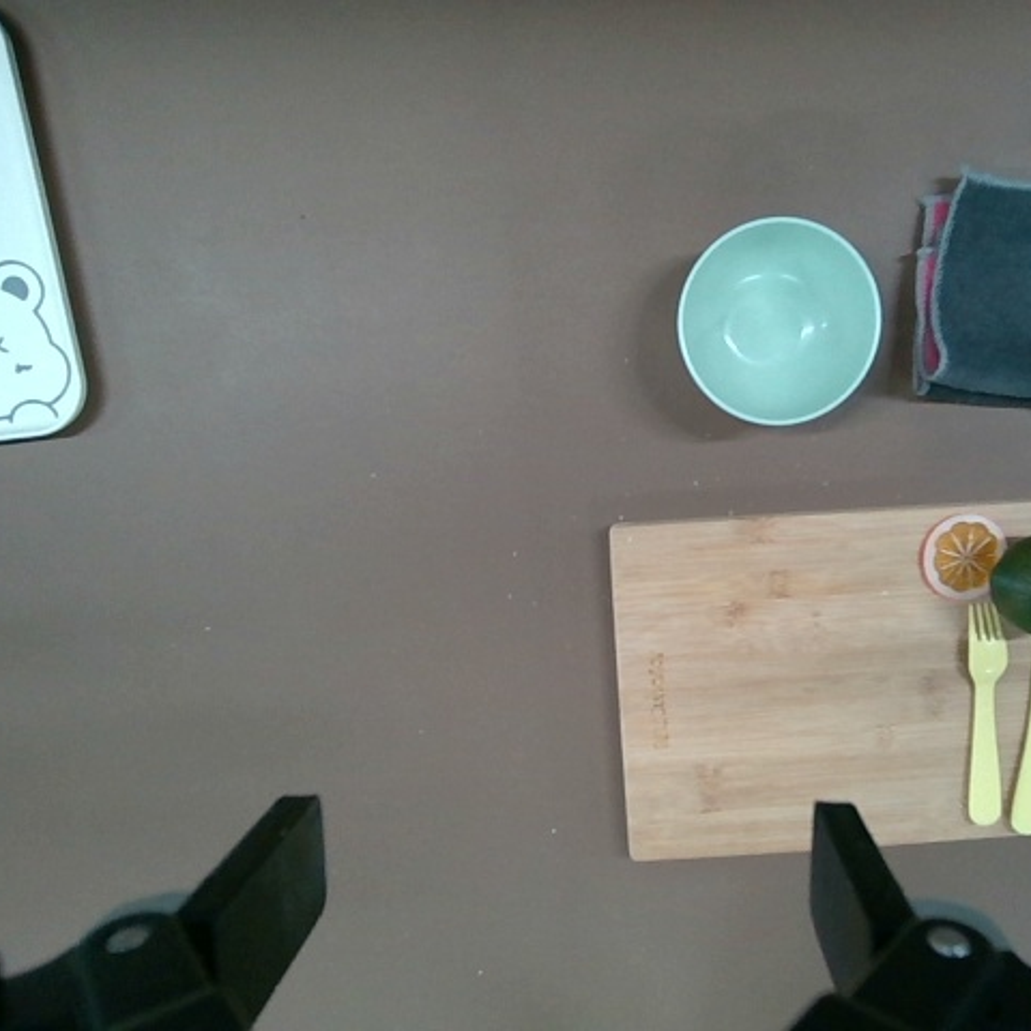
The width across the bowl works out to 12 cm.
Seen from the camera, the wooden cutting board lies at a depth of 56 cm.
